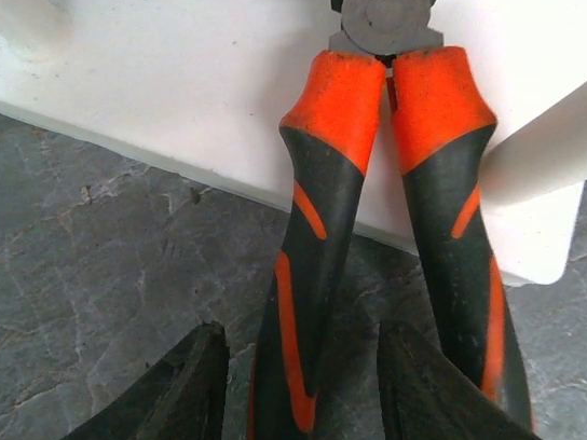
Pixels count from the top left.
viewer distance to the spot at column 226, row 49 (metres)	0.10
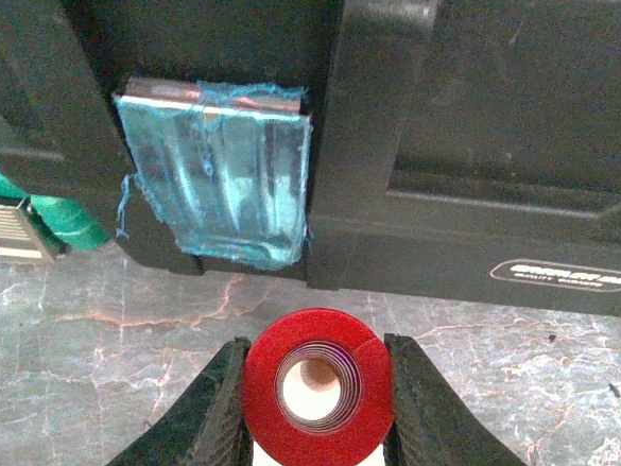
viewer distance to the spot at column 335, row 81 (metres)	0.09
